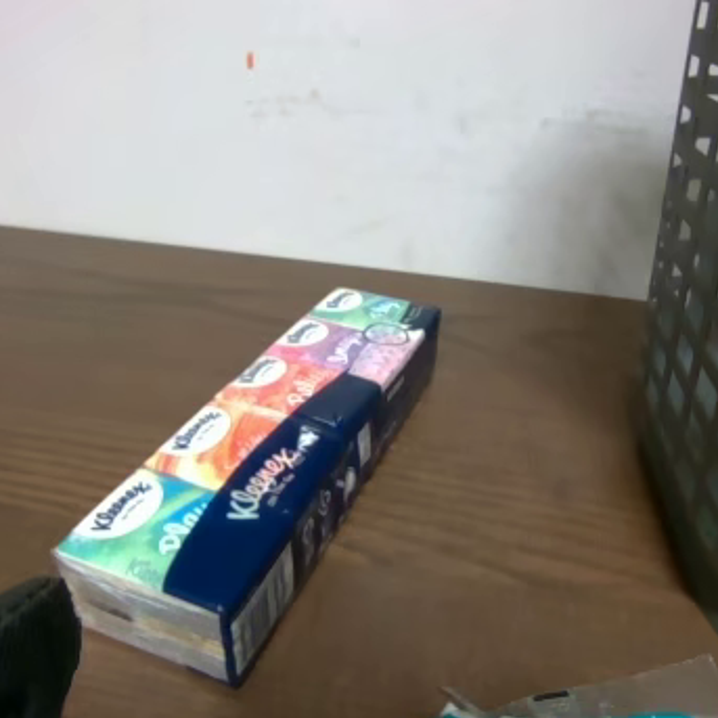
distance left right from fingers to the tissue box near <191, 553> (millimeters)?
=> My estimate is 76 mm left.
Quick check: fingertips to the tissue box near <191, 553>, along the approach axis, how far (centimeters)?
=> Around 12.6 cm to go.
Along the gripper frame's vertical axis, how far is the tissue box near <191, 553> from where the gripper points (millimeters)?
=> Move 97 mm down.
